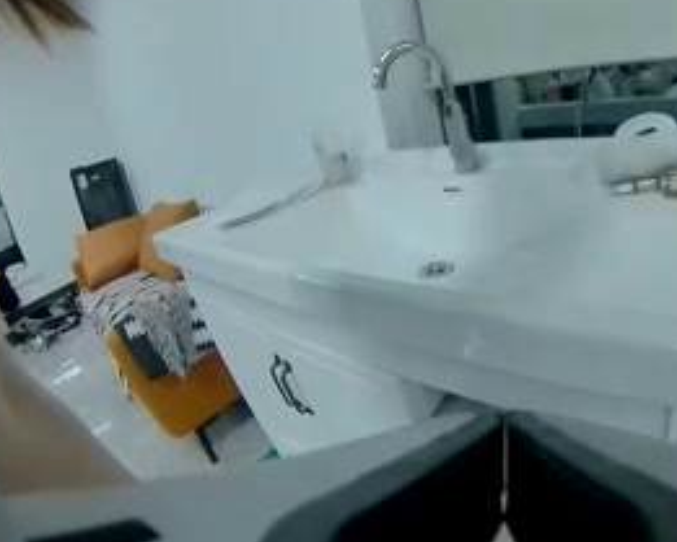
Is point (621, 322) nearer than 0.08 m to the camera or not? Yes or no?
no
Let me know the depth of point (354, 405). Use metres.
0.575 m
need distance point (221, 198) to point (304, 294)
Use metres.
1.510 m
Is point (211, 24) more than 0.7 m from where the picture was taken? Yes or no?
yes
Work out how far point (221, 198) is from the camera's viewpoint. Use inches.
71.6 in
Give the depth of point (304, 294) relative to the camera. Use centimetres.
42.7 cm
